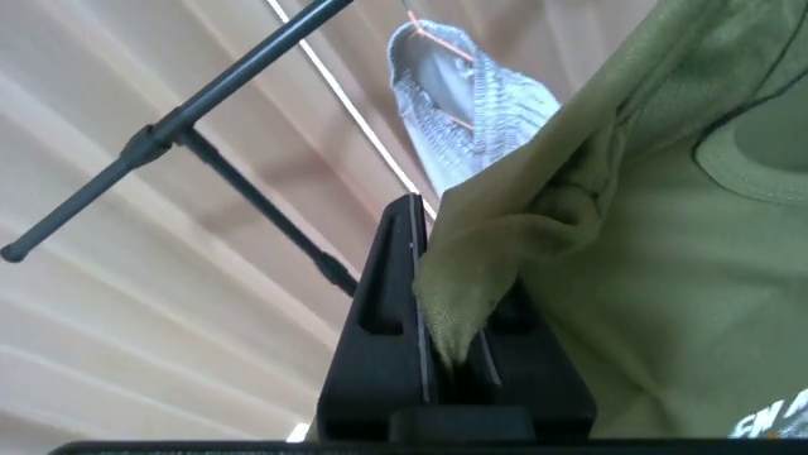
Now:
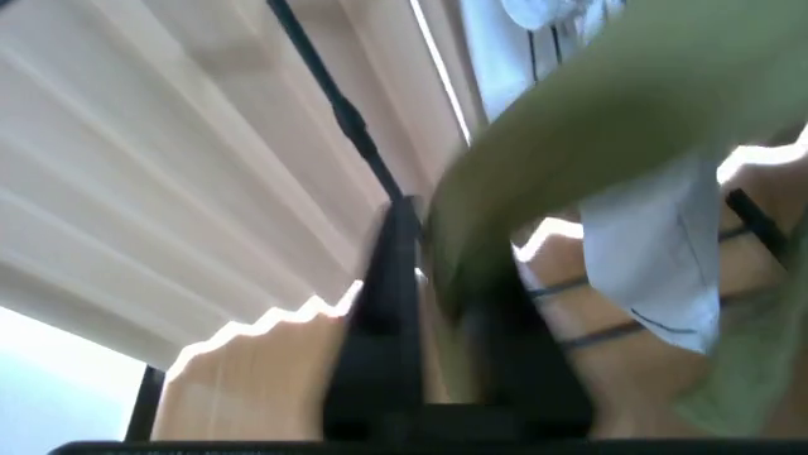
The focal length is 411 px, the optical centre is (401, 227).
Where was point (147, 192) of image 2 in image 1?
[171, 338]
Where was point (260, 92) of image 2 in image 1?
[261, 240]
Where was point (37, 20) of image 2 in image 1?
[75, 220]
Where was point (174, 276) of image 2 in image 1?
[203, 408]
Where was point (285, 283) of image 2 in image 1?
[310, 398]
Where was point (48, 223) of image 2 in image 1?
[86, 379]
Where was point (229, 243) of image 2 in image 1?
[251, 369]
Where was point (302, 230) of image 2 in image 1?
[317, 347]
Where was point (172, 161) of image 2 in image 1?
[191, 307]
